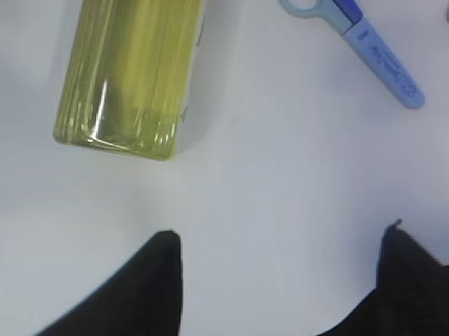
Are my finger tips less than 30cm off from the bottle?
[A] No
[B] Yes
B
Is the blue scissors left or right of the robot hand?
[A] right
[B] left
A
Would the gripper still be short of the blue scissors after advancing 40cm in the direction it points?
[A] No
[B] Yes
A
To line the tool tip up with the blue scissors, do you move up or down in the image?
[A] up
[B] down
A
